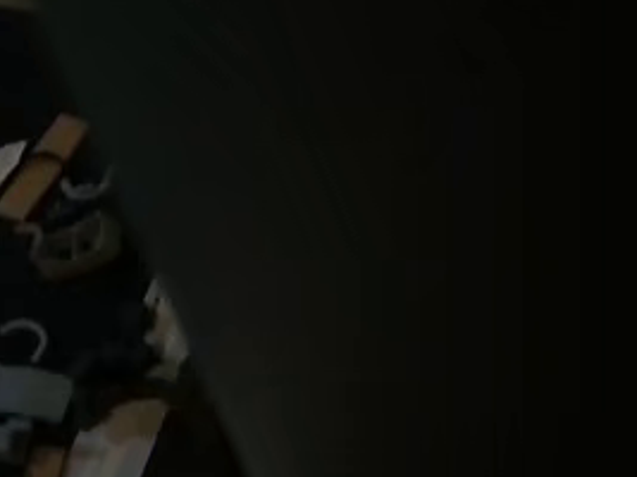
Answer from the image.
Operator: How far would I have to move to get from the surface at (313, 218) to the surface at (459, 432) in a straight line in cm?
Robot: 1.3
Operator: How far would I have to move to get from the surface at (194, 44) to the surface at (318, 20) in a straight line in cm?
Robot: 0.6
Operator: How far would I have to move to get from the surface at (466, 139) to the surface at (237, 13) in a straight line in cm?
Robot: 1.1
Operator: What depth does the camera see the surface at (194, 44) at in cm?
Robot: 4.1
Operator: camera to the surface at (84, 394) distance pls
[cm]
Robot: 86.6
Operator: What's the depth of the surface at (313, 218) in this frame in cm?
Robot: 4.3
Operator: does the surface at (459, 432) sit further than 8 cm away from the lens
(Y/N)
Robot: N
